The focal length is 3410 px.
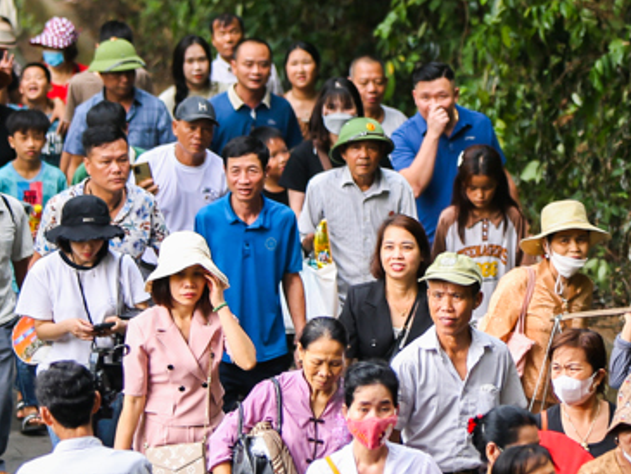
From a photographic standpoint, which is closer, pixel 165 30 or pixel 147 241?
pixel 147 241

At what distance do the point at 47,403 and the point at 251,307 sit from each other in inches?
208

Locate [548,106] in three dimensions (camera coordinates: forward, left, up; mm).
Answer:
(24681, -1687, 944)

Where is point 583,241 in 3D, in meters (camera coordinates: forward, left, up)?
(16.03, -1.26, -0.02)

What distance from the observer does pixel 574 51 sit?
2409cm

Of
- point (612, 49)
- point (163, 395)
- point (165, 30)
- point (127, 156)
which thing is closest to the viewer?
point (163, 395)

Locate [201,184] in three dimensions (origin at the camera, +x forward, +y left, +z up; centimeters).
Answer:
(1933, 64, 30)

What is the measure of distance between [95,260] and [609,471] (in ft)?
18.5

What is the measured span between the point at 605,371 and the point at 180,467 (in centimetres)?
212

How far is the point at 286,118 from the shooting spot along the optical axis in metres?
22.2

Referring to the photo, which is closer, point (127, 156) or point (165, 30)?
point (127, 156)

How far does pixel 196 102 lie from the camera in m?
19.7

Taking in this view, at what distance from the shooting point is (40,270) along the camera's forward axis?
1729 cm

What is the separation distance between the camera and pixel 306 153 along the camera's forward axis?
2060 centimetres

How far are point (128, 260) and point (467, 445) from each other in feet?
11.6

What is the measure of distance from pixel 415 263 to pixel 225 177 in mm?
3230

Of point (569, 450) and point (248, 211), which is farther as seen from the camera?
point (248, 211)

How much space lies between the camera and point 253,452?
1389 centimetres

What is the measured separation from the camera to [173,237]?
15506 millimetres

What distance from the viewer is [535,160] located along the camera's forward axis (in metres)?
25.0

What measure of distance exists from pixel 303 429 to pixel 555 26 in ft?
33.9

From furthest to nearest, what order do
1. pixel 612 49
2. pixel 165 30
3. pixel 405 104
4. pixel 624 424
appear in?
pixel 165 30
pixel 405 104
pixel 612 49
pixel 624 424

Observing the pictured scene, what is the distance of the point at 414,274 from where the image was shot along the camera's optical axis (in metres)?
16.0
